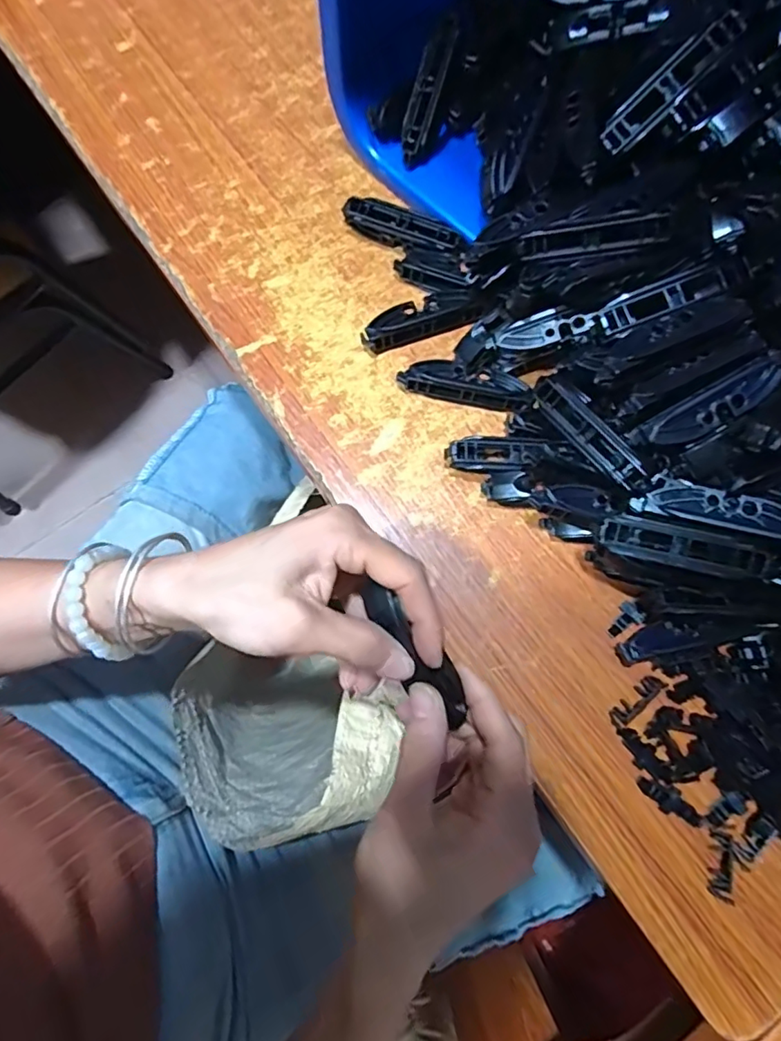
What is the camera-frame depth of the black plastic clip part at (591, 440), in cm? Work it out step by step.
Opposite edges: (542, 382), (640, 488)
True span parallel to the image plane ~ 7.7 cm
Span in pixels = sqrt((640 - 542)**2 + (488 - 382)**2) = 144 px
Focal length ~ 550 px
Distance from the camera = focal length * true span / span in pixels = 550 * 7.7 / 144 = 29.4 cm
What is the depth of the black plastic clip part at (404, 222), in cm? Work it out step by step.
Opposite edges: (342, 208), (465, 250)
True span parallel to the image plane ~ 8.4 cm
Span in pixels = sqrt((465 - 342)**2 + (250 - 208)**2) = 130 px
Distance from the camera = focal length * true span / span in pixels = 550 * 8.4 / 130 = 35.5 cm
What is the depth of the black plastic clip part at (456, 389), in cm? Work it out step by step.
Opposite edges: (398, 373), (530, 399)
True span parallel to the image plane ~ 8.2 cm
Span in pixels = sqrt((530 - 398)**2 + (399 - 373)**2) = 135 px
Distance from the camera = focal length * true span / span in pixels = 550 * 8.2 / 135 = 33.4 cm
